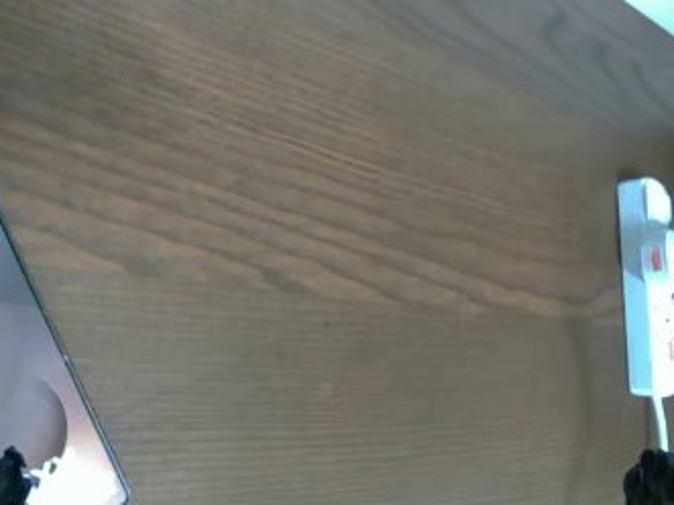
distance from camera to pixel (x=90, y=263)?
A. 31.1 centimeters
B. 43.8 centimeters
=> A
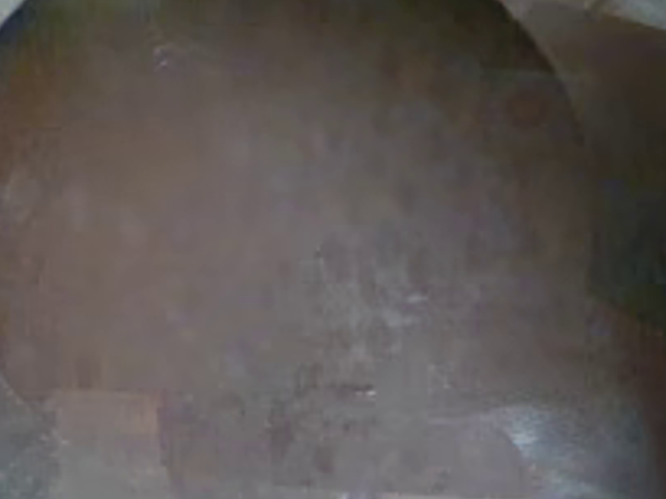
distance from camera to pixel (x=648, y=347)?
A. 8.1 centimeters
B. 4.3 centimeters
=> A
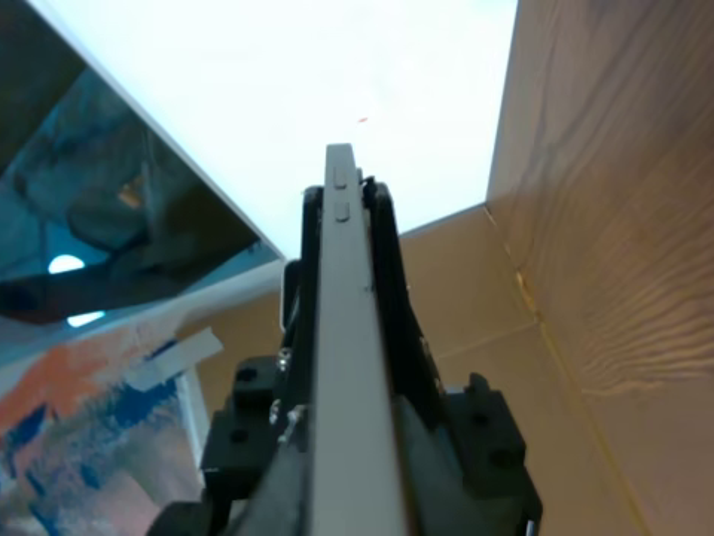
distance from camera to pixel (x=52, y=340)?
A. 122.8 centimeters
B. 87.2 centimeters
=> B
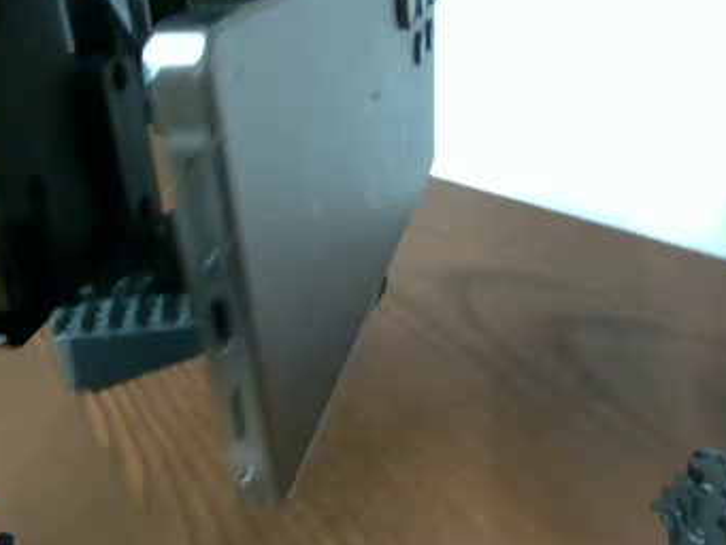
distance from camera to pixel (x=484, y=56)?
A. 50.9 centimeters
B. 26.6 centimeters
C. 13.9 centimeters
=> A
